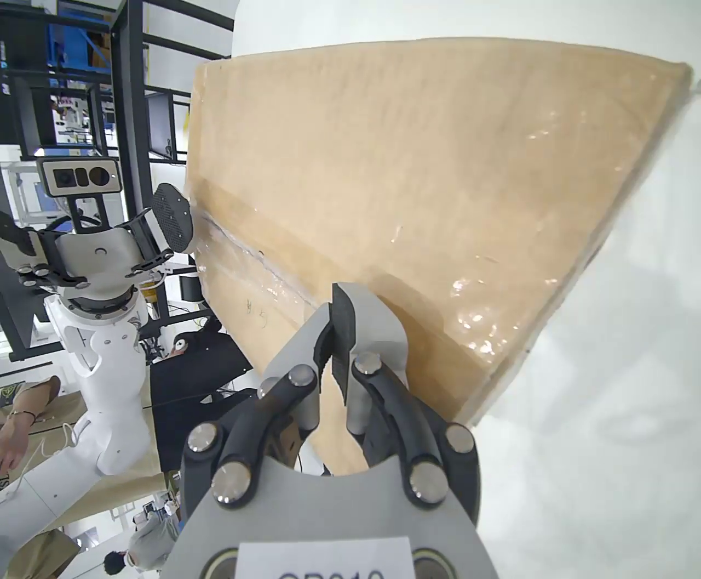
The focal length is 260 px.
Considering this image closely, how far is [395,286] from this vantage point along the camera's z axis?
0.329 feet

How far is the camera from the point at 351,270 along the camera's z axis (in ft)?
0.384

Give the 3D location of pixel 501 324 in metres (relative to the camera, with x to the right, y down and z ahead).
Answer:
(0.052, 0.012, 0.084)

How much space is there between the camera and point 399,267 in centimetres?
9.9

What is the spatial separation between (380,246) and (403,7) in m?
0.297

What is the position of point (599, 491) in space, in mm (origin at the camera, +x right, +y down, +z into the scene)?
(213, 164, 196)

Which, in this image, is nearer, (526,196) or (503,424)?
(526,196)

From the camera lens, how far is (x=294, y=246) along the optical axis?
147mm

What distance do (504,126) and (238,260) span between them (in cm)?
20.3

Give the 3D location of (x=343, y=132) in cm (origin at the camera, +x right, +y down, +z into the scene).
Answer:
(0.1, -7.0, 11.7)

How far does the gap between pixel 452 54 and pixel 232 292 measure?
23.3cm

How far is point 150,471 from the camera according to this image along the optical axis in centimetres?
69.6

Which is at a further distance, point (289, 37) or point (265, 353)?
point (289, 37)

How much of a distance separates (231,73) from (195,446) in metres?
0.226

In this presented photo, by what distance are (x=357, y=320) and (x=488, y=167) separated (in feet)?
0.208

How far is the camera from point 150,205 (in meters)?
0.227

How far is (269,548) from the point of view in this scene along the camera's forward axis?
4.6 centimetres

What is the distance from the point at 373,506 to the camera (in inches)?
2.04

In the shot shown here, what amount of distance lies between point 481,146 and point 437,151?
0.050 ft

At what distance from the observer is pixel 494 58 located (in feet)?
0.234

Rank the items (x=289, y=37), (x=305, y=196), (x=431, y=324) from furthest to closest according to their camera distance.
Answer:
(x=289, y=37) > (x=305, y=196) > (x=431, y=324)

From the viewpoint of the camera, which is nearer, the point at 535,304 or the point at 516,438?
the point at 535,304

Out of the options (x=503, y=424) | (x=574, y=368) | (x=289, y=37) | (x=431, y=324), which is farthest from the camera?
(x=289, y=37)
